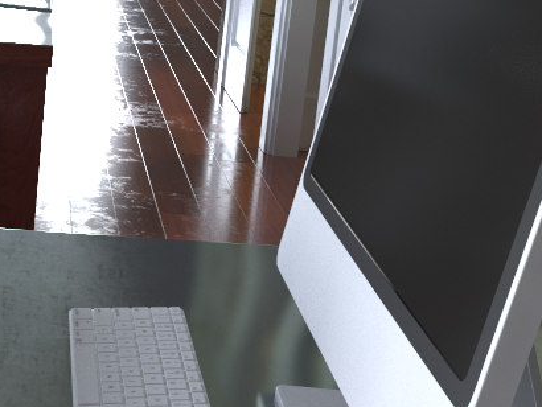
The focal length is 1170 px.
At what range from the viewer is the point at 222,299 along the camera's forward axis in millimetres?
1313

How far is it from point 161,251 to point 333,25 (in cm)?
239

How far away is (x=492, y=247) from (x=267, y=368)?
0.44 meters

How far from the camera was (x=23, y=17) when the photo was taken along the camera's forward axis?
10.5ft

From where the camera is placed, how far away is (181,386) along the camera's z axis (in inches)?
42.2

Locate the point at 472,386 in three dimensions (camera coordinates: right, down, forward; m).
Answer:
(0.12, 0.11, 0.77)

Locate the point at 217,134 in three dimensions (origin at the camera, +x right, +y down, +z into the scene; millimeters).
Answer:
(-219, -284, 4835)

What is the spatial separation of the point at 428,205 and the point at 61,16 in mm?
6397

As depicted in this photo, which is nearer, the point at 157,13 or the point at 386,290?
the point at 386,290

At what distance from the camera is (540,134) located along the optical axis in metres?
0.75

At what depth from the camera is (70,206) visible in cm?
375

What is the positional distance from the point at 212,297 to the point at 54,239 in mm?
226

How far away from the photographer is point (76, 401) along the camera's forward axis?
1.04m

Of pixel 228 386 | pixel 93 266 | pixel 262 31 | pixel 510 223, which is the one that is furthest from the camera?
pixel 262 31

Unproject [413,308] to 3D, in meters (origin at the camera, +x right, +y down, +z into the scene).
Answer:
(0.10, 0.07, 0.88)

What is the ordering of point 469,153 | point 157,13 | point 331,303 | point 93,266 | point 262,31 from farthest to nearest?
1. point 157,13
2. point 262,31
3. point 93,266
4. point 331,303
5. point 469,153

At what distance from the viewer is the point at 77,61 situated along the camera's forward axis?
5845mm

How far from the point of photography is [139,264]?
1.37 m

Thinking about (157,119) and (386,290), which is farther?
(157,119)

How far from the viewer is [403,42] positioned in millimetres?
1010

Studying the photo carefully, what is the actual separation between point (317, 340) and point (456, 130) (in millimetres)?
271

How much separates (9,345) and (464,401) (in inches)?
20.3

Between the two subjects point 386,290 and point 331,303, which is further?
point 331,303
